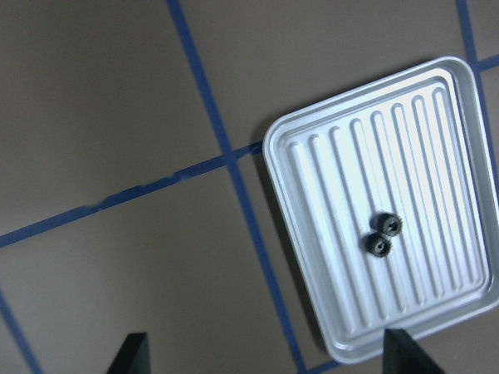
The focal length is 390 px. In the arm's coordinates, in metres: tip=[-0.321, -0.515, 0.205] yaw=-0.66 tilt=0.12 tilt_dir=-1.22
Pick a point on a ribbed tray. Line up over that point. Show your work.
Ribbed tray: at (315, 166)
Going straight down, the gripper lands at: (227, 227)
Error right in the image ~ 0.081 m
Error up in the image ~ 0.054 m
Image right, in the arm's axes = (cos(yaw), sin(yaw)) = (cos(-0.66), sin(-0.66)) = (0.790, -0.613)
Image up, in the arm's axes = (-sin(yaw), cos(yaw)) = (0.613, 0.790)
Move = error right * image right + error up * image up = 0.081 * (0.790, -0.613) + 0.054 * (0.613, 0.790) = (0.097, -0.007) m
New position = tip + move = (-0.321, -0.515) + (0.097, -0.007) = (-0.224, -0.522) m
Length of the move = sqrt(0.097**2 + (-0.007)**2) = 0.097 m
Lined up to begin with (within 0.02 m)? 0.097 >= 0.02, so no
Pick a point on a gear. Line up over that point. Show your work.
Gear: at (379, 244)
Going straight down, the gripper lands at: (227, 227)
Error right in the image ~ 0.145 m
Error up in the image ~ -0.023 m
Image right, in the arm's axes = (cos(yaw), sin(yaw)) = (cos(-0.66), sin(-0.66)) = (0.790, -0.613)
Image up, in the arm's axes = (-sin(yaw), cos(yaw)) = (0.613, 0.790)
Move = error right * image right + error up * image up = 0.145 * (0.790, -0.613) + (-0.023) * (0.613, 0.790) = (0.100, -0.107) m
New position = tip + move = (-0.321, -0.515) + (0.100, -0.107) = (-0.221, -0.622) m
Length of the move = sqrt(0.100**2 + (-0.107)**2) = 0.146 m
Lined up to begin with (within 0.02 m)? 0.146 >= 0.02, so no
